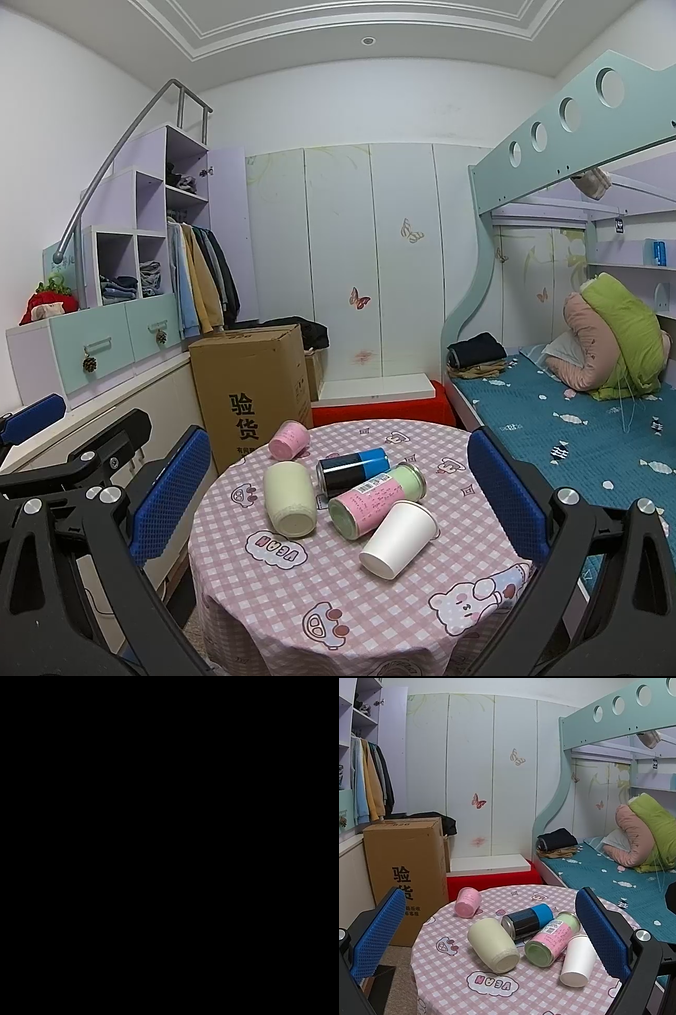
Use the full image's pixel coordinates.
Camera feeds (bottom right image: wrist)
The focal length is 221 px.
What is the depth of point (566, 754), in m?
1.859
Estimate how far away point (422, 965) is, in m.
0.371
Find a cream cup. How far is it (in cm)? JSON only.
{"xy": [493, 945], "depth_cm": 36.7}
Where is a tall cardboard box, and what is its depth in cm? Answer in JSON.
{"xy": [407, 869], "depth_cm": 116.8}
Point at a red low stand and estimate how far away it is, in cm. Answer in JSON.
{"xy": [494, 880], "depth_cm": 161.1}
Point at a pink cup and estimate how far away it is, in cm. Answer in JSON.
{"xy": [467, 901], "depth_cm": 55.6}
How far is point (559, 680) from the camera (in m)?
1.763
